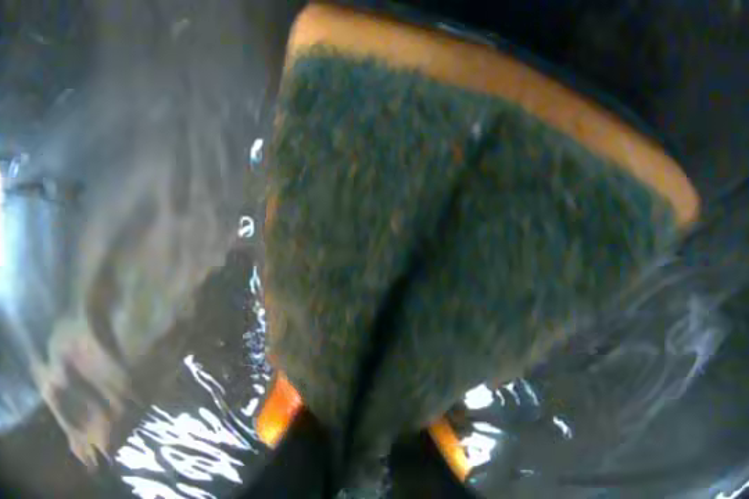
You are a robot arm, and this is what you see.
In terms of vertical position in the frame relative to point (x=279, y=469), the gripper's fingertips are further up.
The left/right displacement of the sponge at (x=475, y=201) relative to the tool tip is 1.9 centimetres right.
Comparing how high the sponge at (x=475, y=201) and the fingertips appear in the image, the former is higher.
